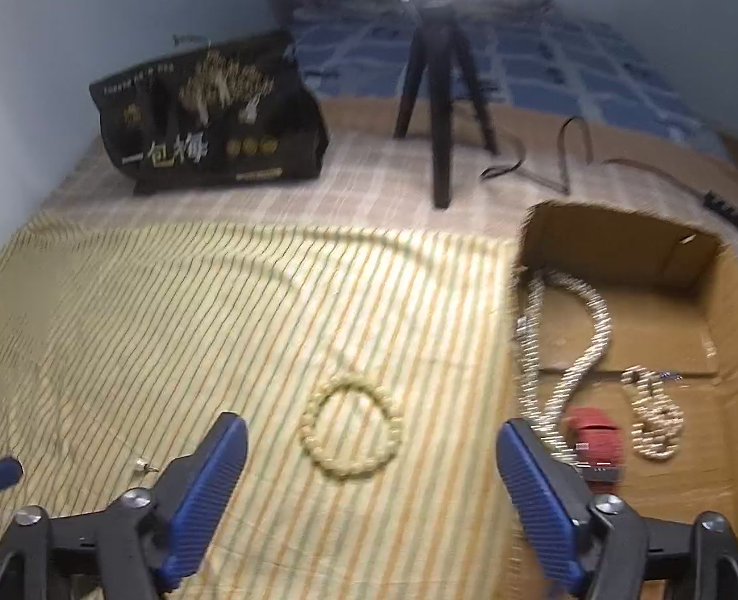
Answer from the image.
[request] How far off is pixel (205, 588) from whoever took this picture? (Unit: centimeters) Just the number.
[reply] 16.5
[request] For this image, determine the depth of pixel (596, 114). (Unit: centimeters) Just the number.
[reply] 48.1
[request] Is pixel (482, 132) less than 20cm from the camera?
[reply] No
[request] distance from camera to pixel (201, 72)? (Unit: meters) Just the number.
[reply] 0.302
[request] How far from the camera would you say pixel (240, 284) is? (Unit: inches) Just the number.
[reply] 11.8
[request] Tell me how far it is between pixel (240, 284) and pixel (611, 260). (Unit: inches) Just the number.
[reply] 10.8
